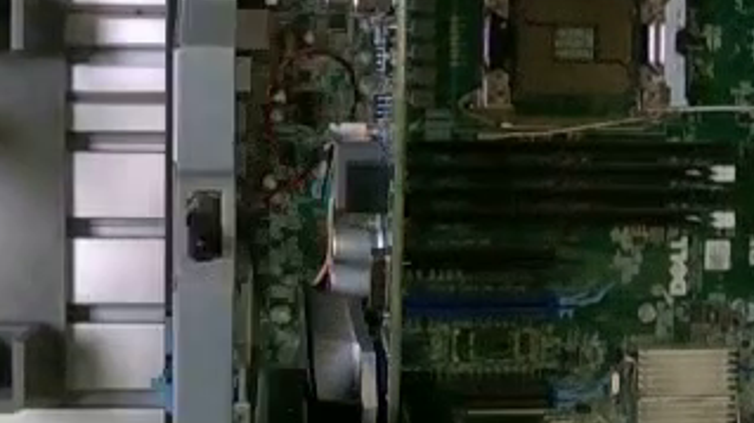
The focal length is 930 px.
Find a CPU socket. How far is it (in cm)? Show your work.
Position in the image: (575, 41)
Edge pixels: (483, 42), (665, 42)
Apparent span = 665 - 483 = 182 px
Actual span: about 8.1 cm
Depth = focal length * actual span / apparent span = 930 * 8.1 / 182 = 41.4 cm
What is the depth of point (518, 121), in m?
0.411
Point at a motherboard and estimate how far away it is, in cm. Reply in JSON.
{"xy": [634, 282], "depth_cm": 41.6}
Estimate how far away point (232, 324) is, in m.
0.260
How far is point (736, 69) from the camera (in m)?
0.416
